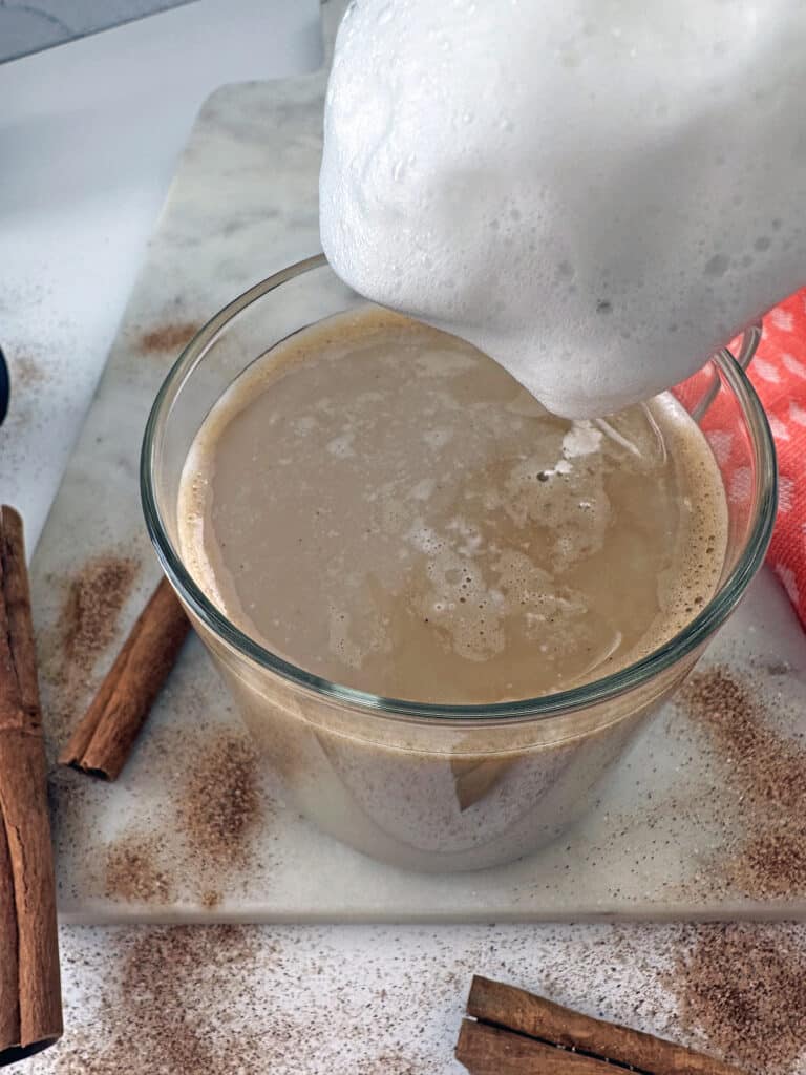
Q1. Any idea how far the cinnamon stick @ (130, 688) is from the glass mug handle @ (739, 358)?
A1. 111 mm

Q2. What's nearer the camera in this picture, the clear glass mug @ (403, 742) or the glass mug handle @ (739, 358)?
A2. The clear glass mug

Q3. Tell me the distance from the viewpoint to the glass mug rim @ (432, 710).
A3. 241 mm

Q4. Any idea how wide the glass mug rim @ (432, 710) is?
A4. 81 mm

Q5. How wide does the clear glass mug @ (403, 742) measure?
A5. 93 mm

